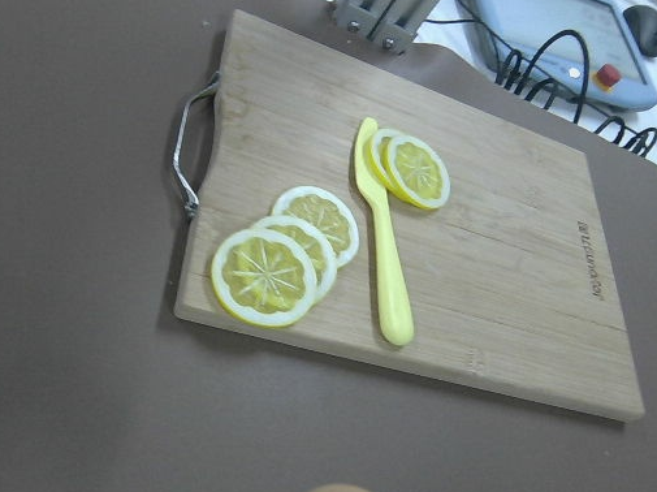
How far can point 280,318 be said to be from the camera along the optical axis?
31.6cm

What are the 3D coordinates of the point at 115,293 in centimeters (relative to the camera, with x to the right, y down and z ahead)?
(-11.0, 2.4, 30.6)

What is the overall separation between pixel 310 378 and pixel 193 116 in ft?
0.60

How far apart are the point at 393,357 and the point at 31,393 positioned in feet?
0.63

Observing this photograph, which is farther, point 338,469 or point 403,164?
point 403,164

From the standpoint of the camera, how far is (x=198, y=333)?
1.039ft

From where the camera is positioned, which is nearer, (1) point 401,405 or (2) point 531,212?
(1) point 401,405

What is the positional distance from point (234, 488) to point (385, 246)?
0.552 ft

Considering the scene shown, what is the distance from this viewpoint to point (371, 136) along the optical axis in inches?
16.61

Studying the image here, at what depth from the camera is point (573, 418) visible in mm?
412

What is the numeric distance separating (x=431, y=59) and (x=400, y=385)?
30.6 cm

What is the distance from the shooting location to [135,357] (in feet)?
0.97

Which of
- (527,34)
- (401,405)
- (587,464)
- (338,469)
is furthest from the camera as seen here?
(527,34)

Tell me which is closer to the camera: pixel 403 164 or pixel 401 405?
pixel 401 405

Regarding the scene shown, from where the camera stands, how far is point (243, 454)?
0.30m

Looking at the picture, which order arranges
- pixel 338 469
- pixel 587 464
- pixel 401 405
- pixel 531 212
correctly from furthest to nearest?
pixel 531 212 > pixel 587 464 > pixel 401 405 > pixel 338 469

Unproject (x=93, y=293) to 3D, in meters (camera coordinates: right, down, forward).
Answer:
(-0.120, 0.024, 0.301)

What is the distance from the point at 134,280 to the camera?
31.5 centimetres

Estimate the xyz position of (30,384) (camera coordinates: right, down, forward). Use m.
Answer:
(-0.136, 0.063, 0.266)

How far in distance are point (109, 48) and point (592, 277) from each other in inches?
14.97

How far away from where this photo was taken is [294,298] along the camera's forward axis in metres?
0.33

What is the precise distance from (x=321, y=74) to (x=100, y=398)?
0.28 meters

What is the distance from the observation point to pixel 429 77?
20.66 inches
